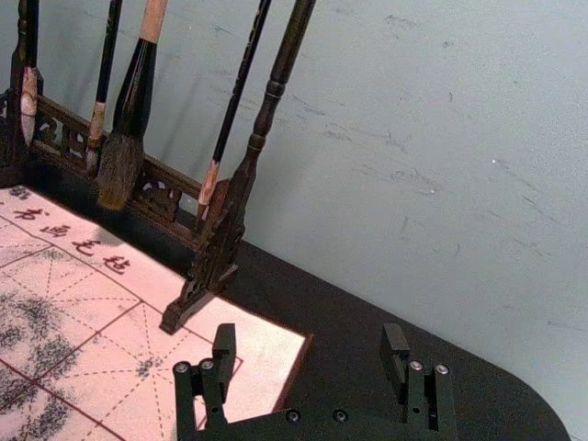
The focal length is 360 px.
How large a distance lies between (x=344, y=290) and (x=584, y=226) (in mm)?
252

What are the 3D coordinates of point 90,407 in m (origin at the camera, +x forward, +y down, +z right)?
(0.221, 0.115, -0.124)

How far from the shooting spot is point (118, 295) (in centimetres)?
30.3

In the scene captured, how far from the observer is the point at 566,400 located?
1.344ft

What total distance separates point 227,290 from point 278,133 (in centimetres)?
18.2

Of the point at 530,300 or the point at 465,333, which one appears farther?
the point at 465,333

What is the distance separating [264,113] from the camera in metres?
0.257

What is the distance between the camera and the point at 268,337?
0.323 meters

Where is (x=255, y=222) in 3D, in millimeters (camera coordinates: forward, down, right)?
(448, 3, -44)

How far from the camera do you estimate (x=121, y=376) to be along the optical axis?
0.802 feet

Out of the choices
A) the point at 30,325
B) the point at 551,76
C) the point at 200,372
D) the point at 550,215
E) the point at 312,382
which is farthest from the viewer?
the point at 550,215

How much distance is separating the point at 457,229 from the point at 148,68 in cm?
33.3

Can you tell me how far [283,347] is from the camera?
0.318 metres

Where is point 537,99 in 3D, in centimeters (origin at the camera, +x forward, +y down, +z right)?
(33.3, -11.3, 22.9)

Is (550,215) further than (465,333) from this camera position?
No

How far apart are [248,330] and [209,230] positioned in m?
0.097

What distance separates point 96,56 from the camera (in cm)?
44.2

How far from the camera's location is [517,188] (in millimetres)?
360

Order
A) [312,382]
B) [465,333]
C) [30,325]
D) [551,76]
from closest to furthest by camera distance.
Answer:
[30,325], [312,382], [551,76], [465,333]

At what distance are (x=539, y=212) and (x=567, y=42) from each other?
0.155 meters

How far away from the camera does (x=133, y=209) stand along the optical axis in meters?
0.327

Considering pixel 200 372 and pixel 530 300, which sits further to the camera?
pixel 530 300

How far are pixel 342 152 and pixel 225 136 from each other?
0.550ft
